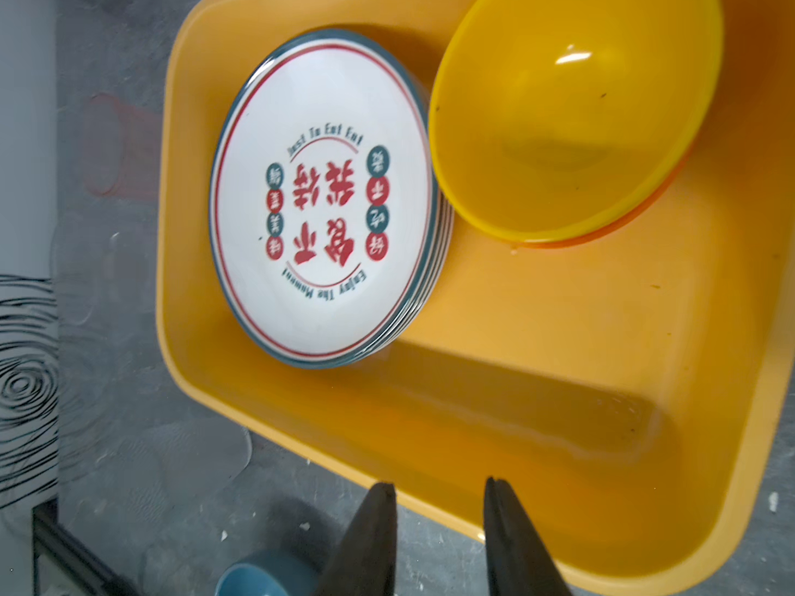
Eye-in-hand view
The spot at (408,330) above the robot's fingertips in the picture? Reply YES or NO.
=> YES
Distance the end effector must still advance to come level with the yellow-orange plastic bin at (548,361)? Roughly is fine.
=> 0.11 m
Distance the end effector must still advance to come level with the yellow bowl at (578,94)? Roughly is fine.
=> 0.14 m
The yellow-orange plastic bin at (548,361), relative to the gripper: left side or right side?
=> right
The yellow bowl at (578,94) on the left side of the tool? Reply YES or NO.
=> NO
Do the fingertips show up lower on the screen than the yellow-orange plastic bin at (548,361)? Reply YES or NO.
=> YES
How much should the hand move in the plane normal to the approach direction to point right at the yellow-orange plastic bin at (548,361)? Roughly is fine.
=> right: 0.07 m, down: 0.04 m
